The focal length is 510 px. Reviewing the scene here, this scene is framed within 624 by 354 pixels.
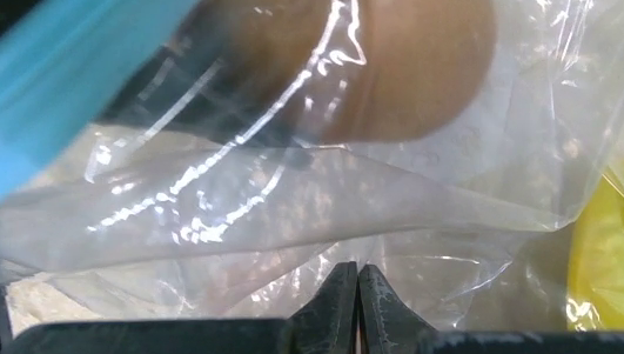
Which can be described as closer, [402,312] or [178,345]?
[178,345]

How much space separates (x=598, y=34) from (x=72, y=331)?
0.167 m

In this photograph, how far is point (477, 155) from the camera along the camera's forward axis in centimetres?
16.7

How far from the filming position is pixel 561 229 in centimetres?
16.1

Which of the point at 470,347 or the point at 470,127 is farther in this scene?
the point at 470,127

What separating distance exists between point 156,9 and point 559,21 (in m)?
0.130

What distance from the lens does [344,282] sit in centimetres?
12.1

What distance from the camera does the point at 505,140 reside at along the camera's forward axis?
0.164m

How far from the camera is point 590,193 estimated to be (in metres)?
0.154

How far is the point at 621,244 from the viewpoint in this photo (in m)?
0.148

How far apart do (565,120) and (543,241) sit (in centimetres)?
4.1

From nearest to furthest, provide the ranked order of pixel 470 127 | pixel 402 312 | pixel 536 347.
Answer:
pixel 536 347 → pixel 402 312 → pixel 470 127

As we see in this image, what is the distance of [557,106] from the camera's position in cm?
15.8

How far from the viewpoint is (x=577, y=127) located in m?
0.155

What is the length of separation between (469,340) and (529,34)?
0.492 feet

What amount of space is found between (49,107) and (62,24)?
0.045 ft

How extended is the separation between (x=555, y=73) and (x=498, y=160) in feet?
0.111

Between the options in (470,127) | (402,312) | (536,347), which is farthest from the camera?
(470,127)

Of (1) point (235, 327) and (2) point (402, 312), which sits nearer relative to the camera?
(1) point (235, 327)

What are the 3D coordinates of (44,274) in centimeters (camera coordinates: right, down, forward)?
(-10.7, 3.9, 22.0)

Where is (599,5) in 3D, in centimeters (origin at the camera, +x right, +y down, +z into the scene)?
(9.2, -5.5, 15.0)

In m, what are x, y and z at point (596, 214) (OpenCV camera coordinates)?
(0.089, 0.012, 0.152)

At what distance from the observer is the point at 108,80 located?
0.083m
